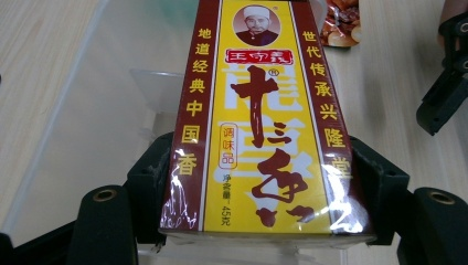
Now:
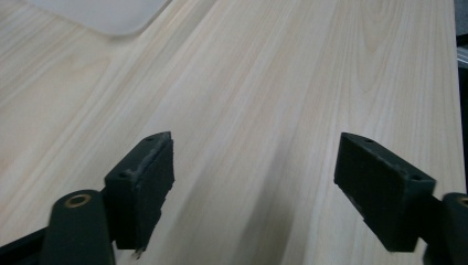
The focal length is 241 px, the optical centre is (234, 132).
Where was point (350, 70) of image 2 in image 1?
out of view
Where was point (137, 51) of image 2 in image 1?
out of view
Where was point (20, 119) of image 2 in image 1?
out of view
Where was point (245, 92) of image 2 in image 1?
out of view
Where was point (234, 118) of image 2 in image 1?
out of view
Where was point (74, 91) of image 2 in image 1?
out of view
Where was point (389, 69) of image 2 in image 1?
out of view
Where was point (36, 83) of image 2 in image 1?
out of view
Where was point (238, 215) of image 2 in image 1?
out of view
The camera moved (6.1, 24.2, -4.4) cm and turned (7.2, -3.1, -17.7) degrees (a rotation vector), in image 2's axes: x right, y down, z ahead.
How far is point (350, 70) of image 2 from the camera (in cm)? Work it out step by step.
In image 1: out of view, so can't triangulate
Depth by eye ≈ 17.4 cm
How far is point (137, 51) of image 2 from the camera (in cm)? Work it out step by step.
In image 1: out of view, so can't triangulate
Depth by eye ≈ 16.2 cm
